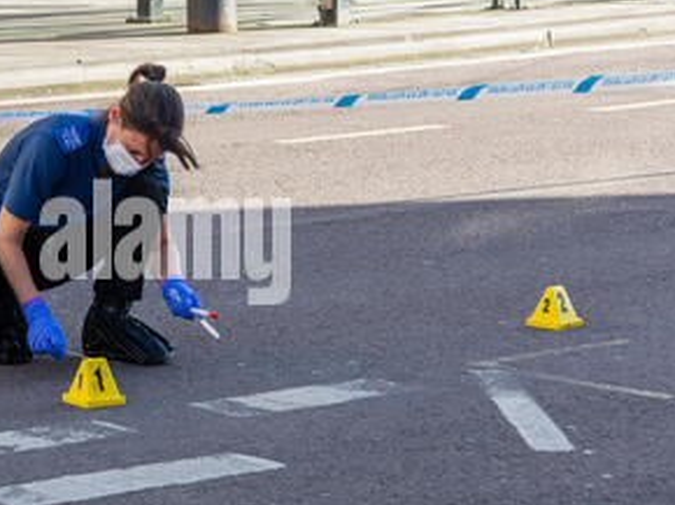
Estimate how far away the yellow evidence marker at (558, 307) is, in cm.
790.2
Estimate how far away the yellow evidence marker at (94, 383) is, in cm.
677.3
